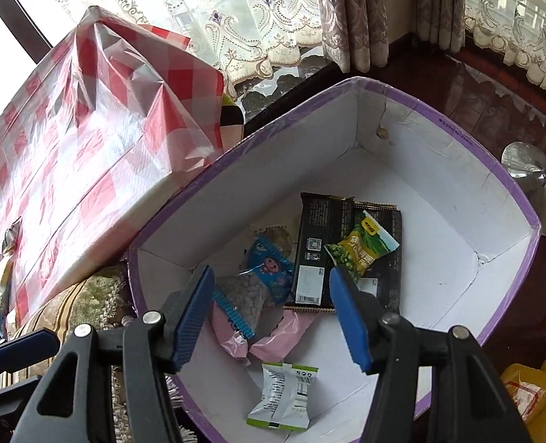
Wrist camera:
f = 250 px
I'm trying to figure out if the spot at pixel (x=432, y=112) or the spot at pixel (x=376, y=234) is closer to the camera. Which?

the spot at pixel (x=432, y=112)

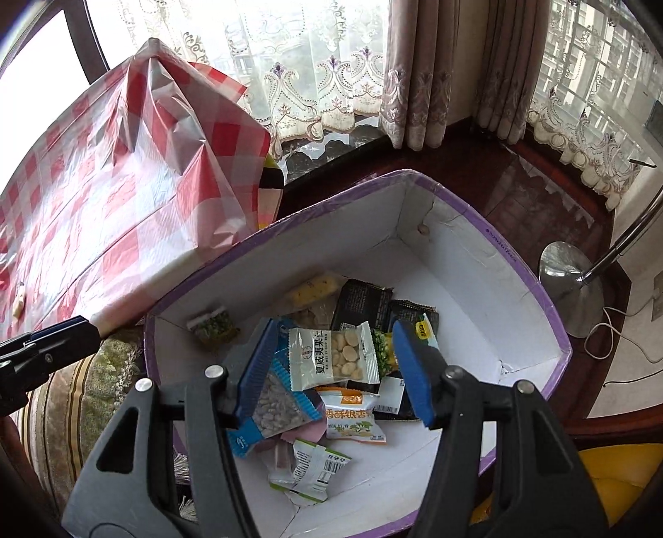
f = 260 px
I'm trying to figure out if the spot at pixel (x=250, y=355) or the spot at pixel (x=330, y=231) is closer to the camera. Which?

the spot at pixel (x=250, y=355)

